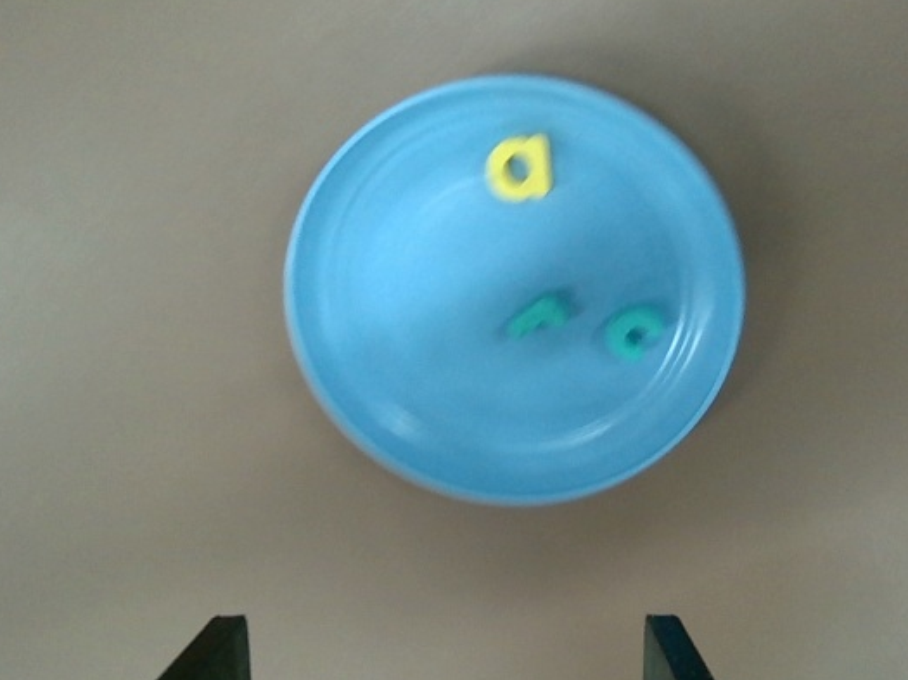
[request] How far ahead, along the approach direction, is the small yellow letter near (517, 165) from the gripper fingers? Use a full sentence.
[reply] The approach depth from the fingertips to the small yellow letter near (517, 165) is about 12.6 cm.
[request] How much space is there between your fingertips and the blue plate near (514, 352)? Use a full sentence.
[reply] From the end effector fingertips to the blue plate near (514, 352) it is 17.2 cm.
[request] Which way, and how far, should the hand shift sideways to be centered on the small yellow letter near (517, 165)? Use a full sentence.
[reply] Taken left-right from the claw, the small yellow letter near (517, 165) is located 2.1 cm to the right.
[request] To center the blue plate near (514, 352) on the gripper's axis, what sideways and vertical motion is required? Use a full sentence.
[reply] In the gripper's own frame, pointing the fingers straight at the blue plate near (514, 352) calls for a shift of 2.1 cm to the right and 6.0 cm up.
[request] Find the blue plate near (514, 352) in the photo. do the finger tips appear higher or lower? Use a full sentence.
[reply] The finger tips are lower in the photo.
